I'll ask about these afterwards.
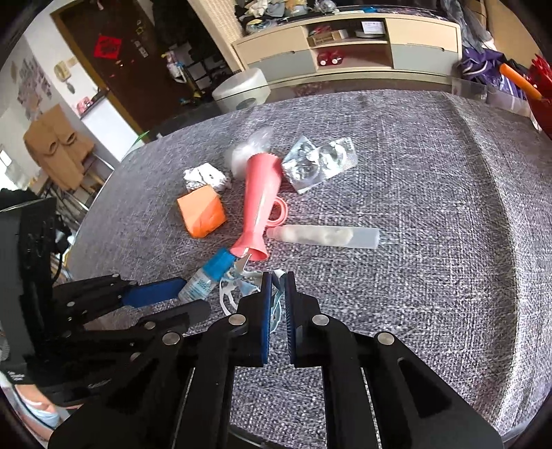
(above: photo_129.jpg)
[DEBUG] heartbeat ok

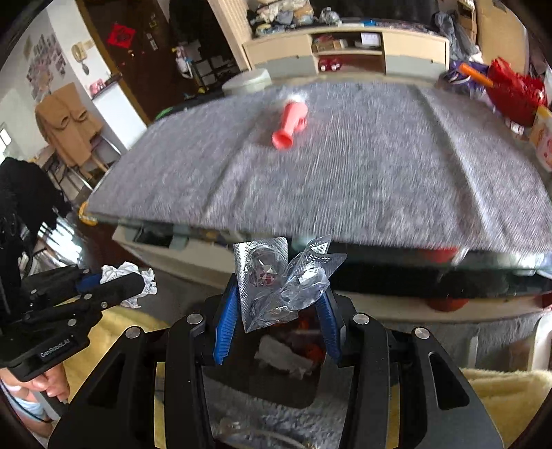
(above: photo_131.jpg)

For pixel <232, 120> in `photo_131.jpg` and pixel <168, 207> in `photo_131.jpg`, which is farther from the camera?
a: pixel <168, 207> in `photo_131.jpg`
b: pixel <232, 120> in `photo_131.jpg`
b: pixel <232, 120> in `photo_131.jpg`
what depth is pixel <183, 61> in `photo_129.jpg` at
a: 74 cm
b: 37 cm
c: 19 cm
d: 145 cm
d: 145 cm
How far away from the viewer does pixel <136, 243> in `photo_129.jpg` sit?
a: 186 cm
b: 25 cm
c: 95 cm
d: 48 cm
b: 25 cm
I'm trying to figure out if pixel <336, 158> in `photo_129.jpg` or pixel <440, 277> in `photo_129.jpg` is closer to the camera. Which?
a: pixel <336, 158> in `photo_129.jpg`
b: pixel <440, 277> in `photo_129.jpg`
b: pixel <440, 277> in `photo_129.jpg`
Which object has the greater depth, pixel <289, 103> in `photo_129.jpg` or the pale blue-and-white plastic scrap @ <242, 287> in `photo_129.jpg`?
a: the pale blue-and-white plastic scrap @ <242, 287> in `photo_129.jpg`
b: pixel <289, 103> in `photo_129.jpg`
b: pixel <289, 103> in `photo_129.jpg`
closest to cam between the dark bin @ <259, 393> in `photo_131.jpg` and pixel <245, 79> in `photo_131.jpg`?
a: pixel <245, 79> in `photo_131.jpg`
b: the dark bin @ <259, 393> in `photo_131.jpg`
b: the dark bin @ <259, 393> in `photo_131.jpg`
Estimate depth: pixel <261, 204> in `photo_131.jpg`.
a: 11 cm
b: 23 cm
b: 23 cm
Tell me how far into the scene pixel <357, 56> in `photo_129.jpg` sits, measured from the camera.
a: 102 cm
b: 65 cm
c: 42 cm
a: 102 cm
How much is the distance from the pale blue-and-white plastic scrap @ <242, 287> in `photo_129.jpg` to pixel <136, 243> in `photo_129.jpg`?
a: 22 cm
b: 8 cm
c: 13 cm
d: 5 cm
a: 22 cm
